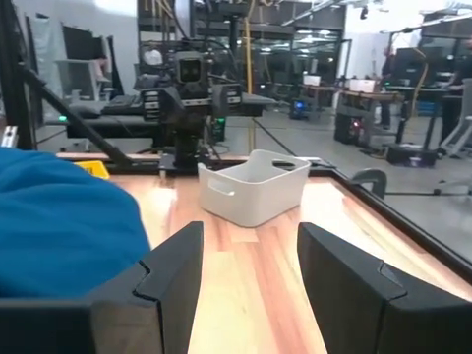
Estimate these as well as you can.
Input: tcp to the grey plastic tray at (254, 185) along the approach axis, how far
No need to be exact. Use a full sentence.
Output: The along-axis distance from the fingertips to the grey plastic tray works out to 35 cm.
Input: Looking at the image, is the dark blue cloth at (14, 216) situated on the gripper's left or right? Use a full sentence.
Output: With respect to the fingers, the dark blue cloth is located on the left.
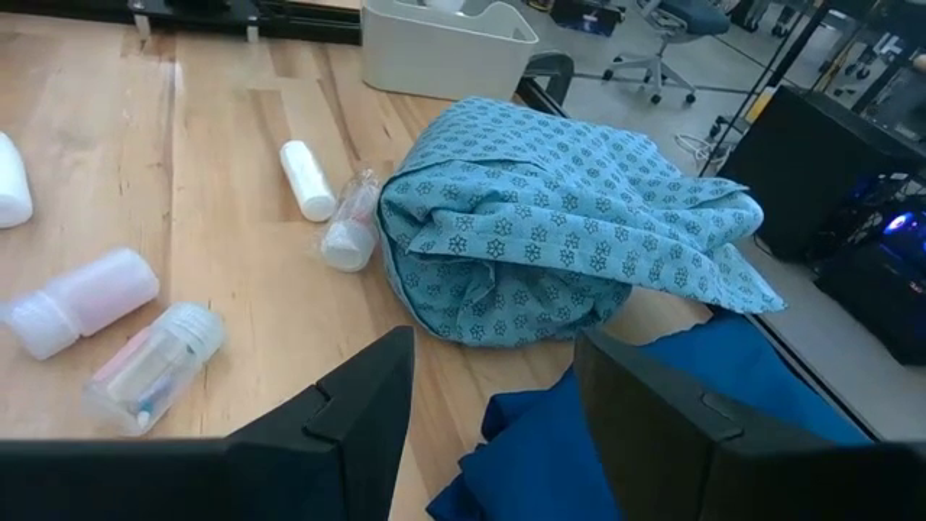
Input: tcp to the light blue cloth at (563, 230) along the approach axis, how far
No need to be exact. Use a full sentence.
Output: The along-axis distance from the fingertips to the light blue cloth works out to 13 cm.
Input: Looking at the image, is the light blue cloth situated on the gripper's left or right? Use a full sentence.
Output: With respect to the fingers, the light blue cloth is located on the right.
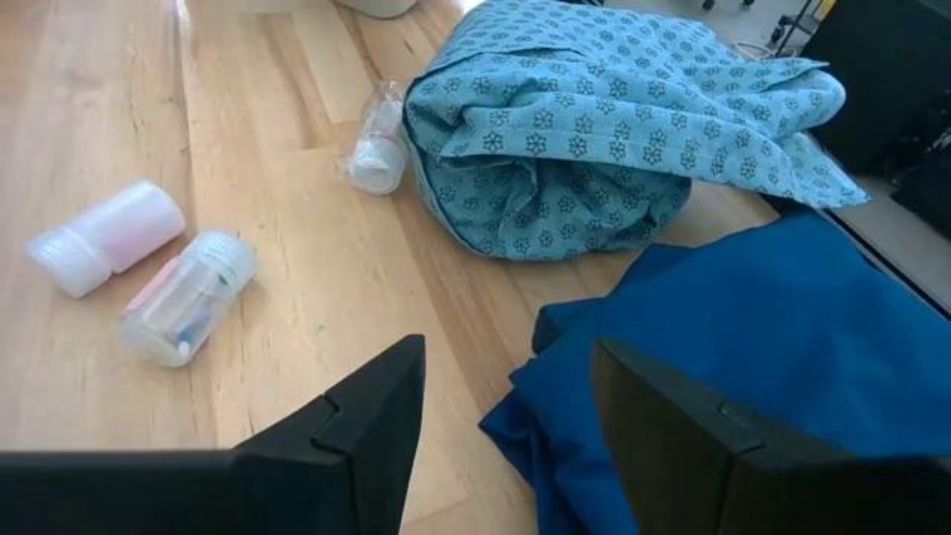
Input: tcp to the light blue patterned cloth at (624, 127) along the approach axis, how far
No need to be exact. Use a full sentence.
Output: The along-axis distance from the fingertips to the light blue patterned cloth at (624, 127) works out to 13 cm.
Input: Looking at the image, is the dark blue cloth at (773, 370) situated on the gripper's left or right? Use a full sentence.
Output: With respect to the fingers, the dark blue cloth at (773, 370) is located on the right.
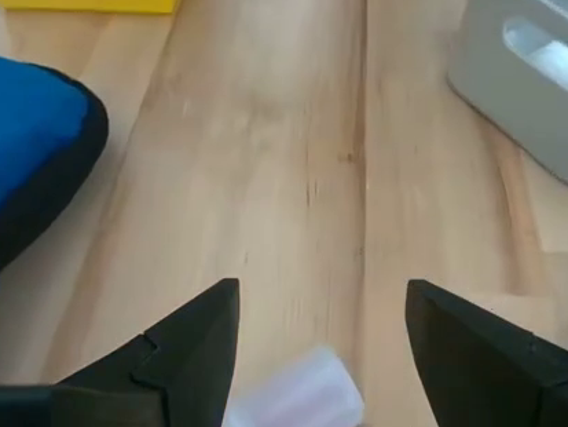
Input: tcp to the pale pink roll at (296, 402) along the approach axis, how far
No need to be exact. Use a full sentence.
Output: The along-axis distance from the fingertips to the pale pink roll at (296, 402) works out to 3 cm.
